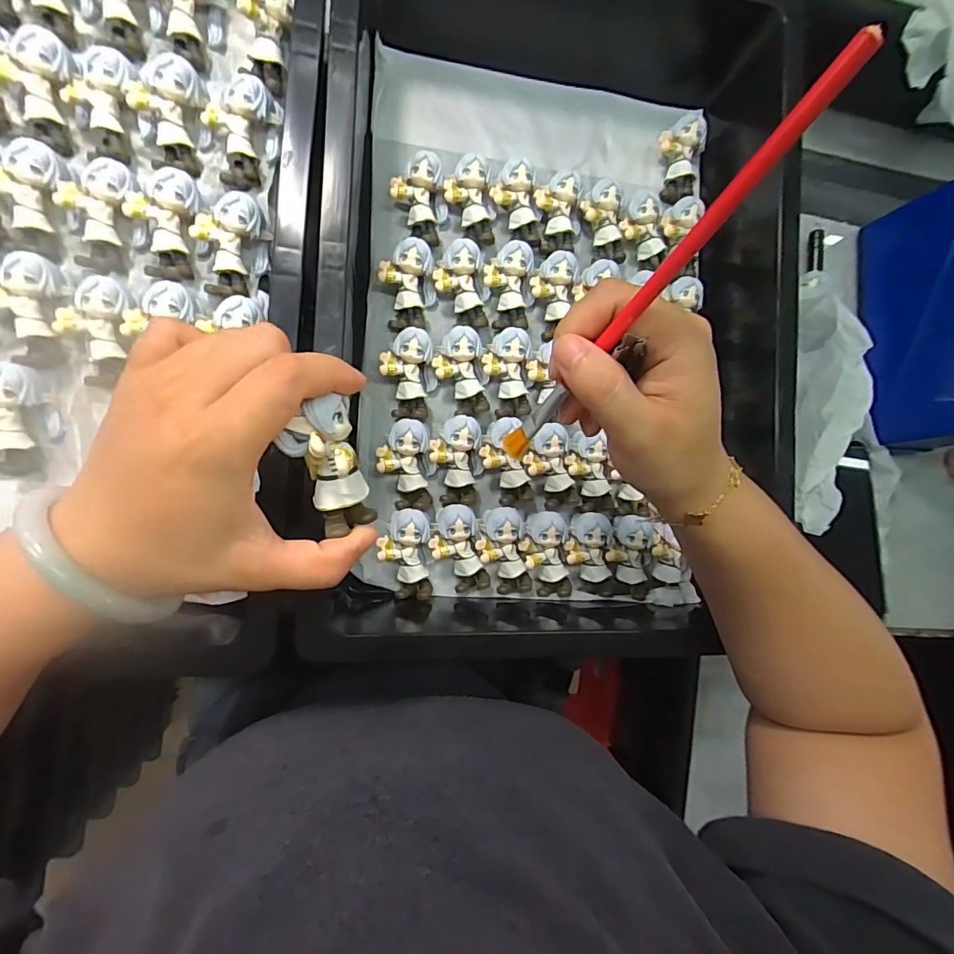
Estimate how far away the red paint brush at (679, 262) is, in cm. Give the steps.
Opposite edges: (881, 27), (507, 456)
True span across the view ≈ 20.2 cm
Span in the image = √((881 − 507)² + (456 − 27)²) = 569 px
Focal length ≈ 490 px
Distance = focal length × true span ÷ span in the image = 490 × 20.2 ÷ 569 = 17.4 cm
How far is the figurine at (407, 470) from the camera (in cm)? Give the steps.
Opposite edges: (401, 419), (405, 507)
True span across the view ≈ 6.3 cm
Span in the image = √((405 − 401)² + (507 − 419)²) = 88 px
Distance = focal length × true span ÷ span in the image = 490 × 6.3 ÷ 88 = 35.1 cm
